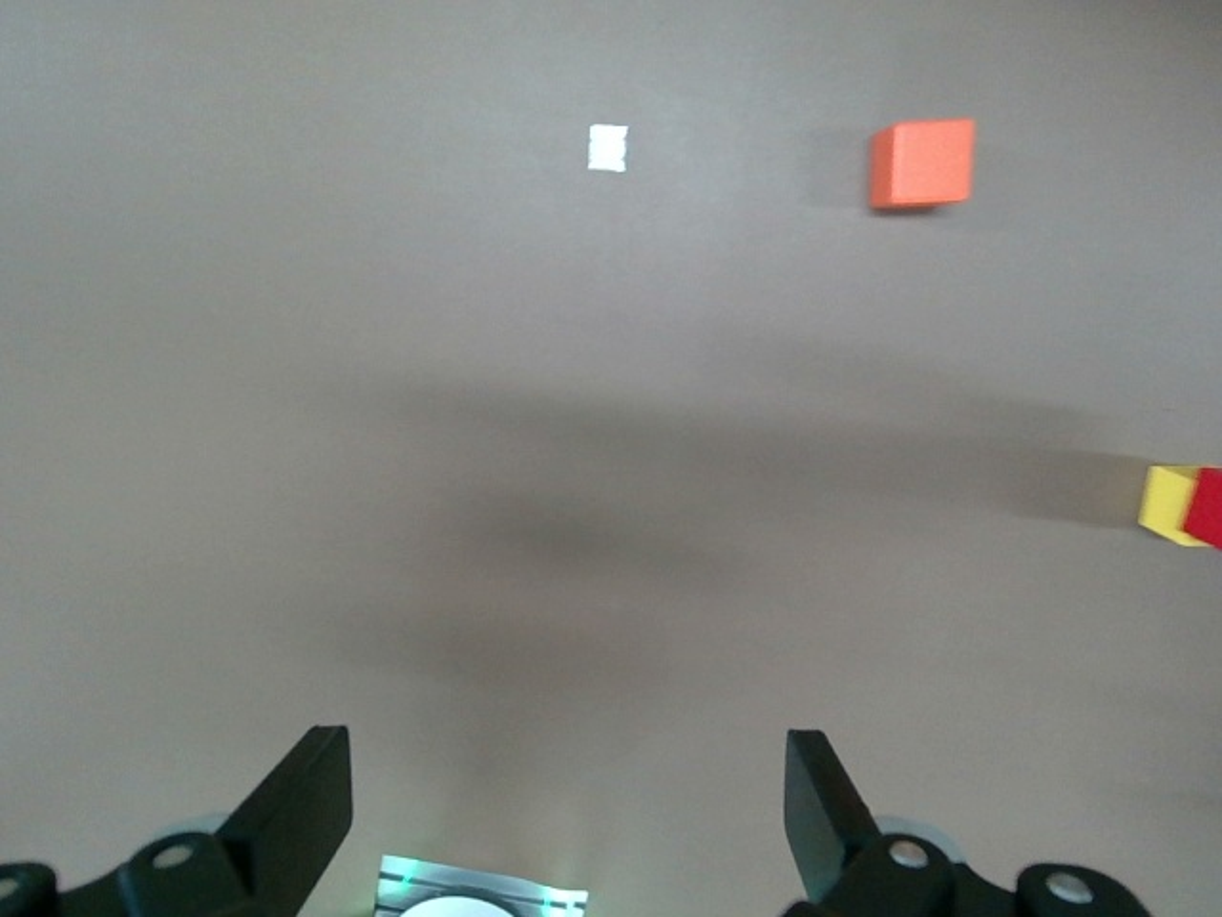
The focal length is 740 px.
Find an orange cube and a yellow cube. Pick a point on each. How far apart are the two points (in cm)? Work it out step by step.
Orange cube: at (919, 157), depth ≈ 47.5 cm
Yellow cube: at (1169, 482), depth ≈ 55.6 cm
Gap across the image ≈ 30.8 cm
Depth gap = 55.6 - 47.5 = 8.1 cm
Total distance = sqrt(gap across the image^2 + depth gap^2) = sqrt(30.8^2 + 8.1^2) = 31.8 cm
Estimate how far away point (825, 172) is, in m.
0.525
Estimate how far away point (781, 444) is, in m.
0.580
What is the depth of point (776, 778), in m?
0.662
